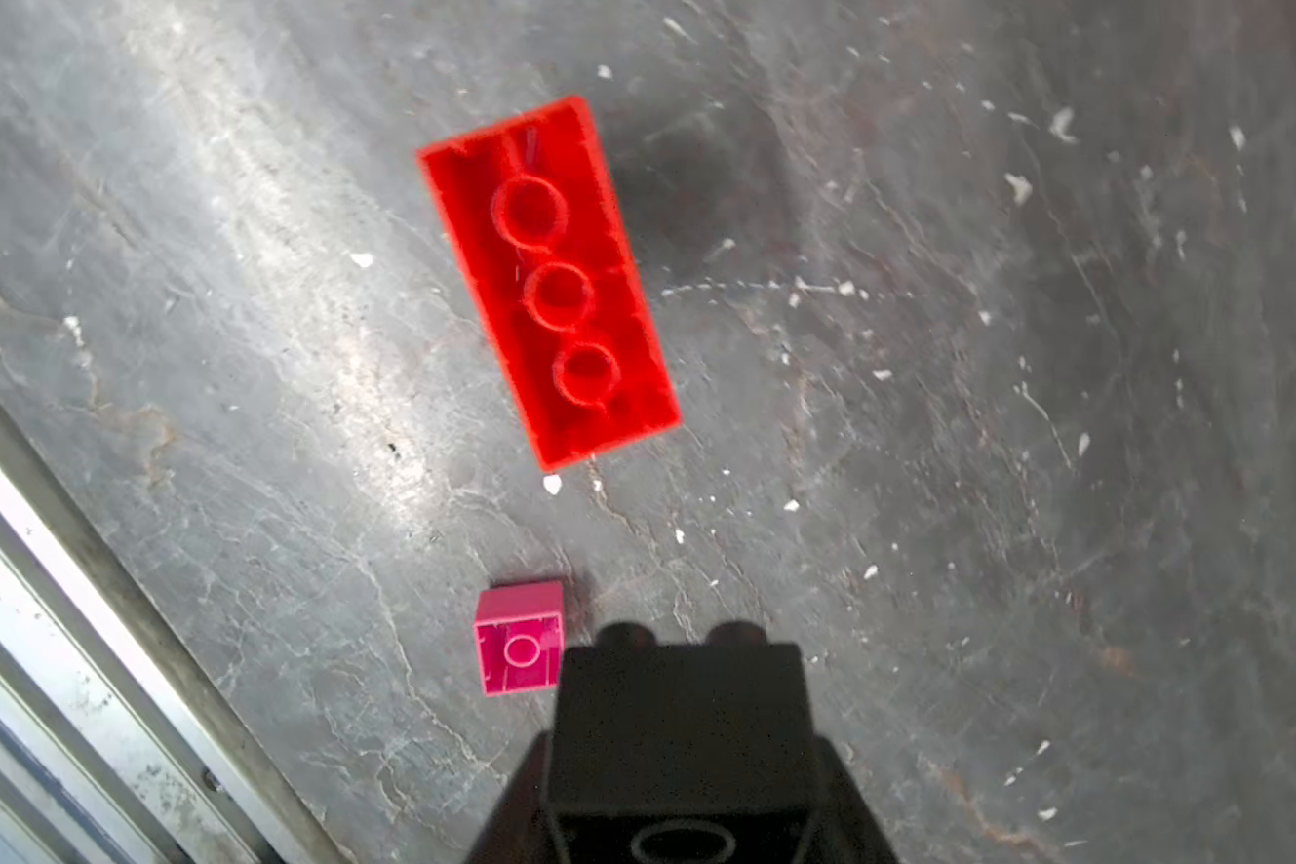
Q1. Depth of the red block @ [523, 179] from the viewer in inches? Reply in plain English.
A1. From where the picture was taken, the red block @ [523, 179] is about 4.8 inches away.

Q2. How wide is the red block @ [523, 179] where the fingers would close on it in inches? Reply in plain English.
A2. In reality, the red block @ [523, 179] is 1.2 inches wide.

